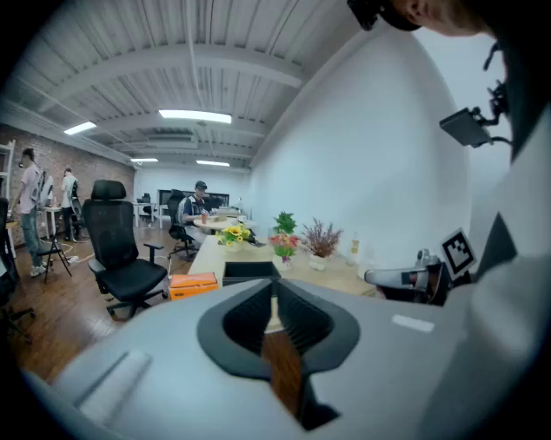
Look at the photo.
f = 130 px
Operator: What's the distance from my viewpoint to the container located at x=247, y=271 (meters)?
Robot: The camera sees the container located at x=247, y=271 at a depth of 0.53 m.
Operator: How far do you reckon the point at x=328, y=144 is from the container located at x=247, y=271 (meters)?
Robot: The segment joining the point at x=328, y=144 and the container located at x=247, y=271 has a length of 1.38 m.
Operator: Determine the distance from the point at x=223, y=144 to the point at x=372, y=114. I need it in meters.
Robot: distance from the point at x=223, y=144 to the point at x=372, y=114 is roughly 4.79 m
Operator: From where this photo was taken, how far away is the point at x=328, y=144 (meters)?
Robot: The distance between the camera and the point at x=328, y=144 comes out to 1.19 m.
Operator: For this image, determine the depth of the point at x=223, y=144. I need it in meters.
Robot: The point at x=223, y=144 appears at a camera distance of 4.18 m.
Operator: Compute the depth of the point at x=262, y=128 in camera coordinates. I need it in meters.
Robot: The estimated depth of the point at x=262, y=128 from the camera is 2.89 m.
